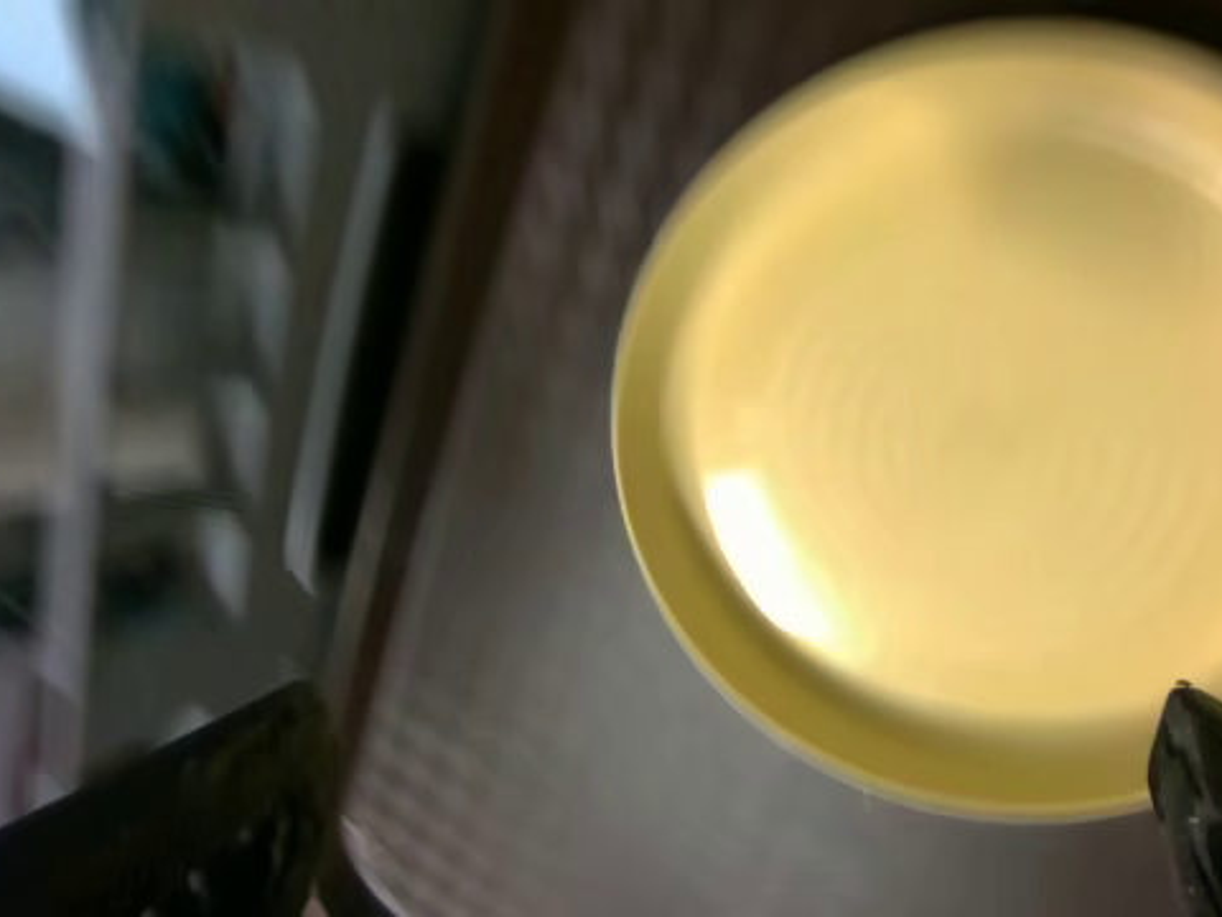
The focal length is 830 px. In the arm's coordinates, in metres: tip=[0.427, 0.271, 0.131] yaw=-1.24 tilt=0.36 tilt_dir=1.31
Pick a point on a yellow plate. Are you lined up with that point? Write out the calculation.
Yellow plate: pixel (1037, 421)
Going straight down, the gripper lands at: (886, 475)
Error right in the image ≈ 0.037 m
Error up in the image ≈ 0.017 m
Image right, in the arm's axes = (cos(yaw), sin(yaw)) = (cos(-1.24), sin(-1.24)) = (0.325, -0.946)
Image up, in the arm's axes = (-sin(yaw), cos(yaw)) = (0.946, 0.325)
Move = error right · image right + error up · image up = 0.037 · (0.325, -0.946) + 0.017 · (0.946, 0.325) = (0.028, -0.029) m
New position = tip + move = (0.427, 0.271) + (0.028, -0.029) = (0.455, 0.242) m
Distance to move = √(0.028² + (-0.029)²) = 0.040 m
Lined up (within 0.02 m)? 0.040 ≥ 0.02, so no
